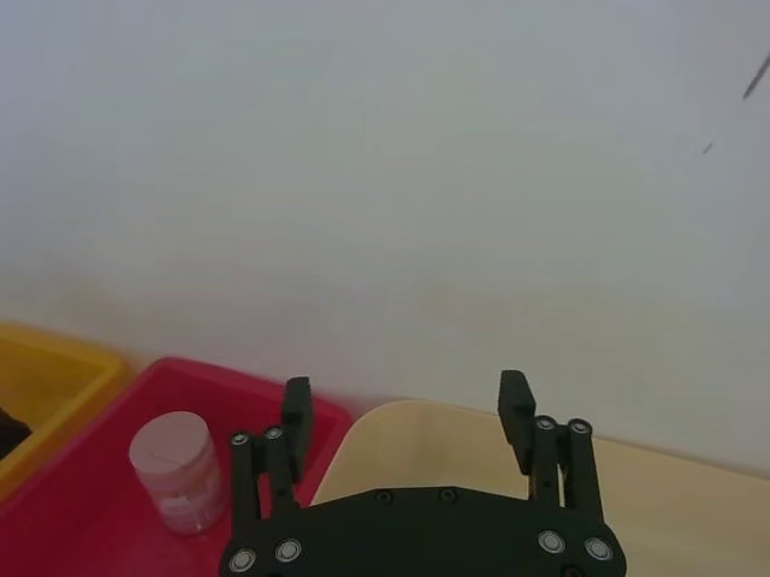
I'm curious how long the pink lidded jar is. 8.9 centimetres.
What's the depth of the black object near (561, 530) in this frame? 8.9 centimetres.
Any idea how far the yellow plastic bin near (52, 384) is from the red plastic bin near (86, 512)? 14.0 centimetres.
